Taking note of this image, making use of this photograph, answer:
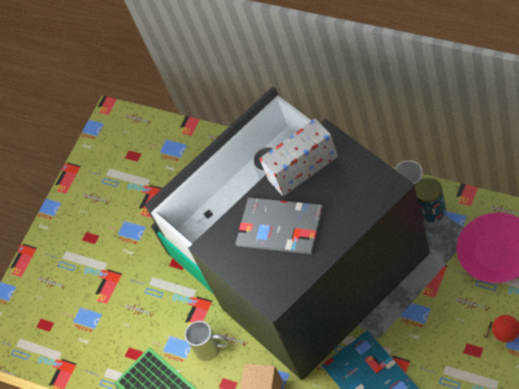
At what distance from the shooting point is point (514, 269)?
3.34 meters

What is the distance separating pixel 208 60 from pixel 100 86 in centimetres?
87.6

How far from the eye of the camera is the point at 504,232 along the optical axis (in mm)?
3404

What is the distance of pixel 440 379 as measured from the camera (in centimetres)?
324.4

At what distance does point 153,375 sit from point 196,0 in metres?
1.08

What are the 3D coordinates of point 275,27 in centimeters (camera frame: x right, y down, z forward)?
(4.4, -46.6, 372.8)

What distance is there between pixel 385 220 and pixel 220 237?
396 millimetres

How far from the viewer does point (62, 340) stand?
3.53m

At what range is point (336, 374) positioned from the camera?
10.828 feet

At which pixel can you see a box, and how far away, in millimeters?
(298,156), 3129 millimeters

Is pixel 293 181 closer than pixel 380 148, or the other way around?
pixel 293 181

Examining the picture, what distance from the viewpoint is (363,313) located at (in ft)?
10.98

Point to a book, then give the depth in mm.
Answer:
[279, 225], 3151 mm

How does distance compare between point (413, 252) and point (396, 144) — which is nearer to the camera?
point (413, 252)

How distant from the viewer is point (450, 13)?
4.63 meters

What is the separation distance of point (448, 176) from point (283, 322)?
3.866ft

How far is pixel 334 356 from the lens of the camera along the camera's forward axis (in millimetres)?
3327

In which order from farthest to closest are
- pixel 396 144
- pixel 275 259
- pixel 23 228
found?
pixel 23 228 > pixel 396 144 > pixel 275 259

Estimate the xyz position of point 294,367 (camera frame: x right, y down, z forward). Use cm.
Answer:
(8.6, 42.3, 325.7)
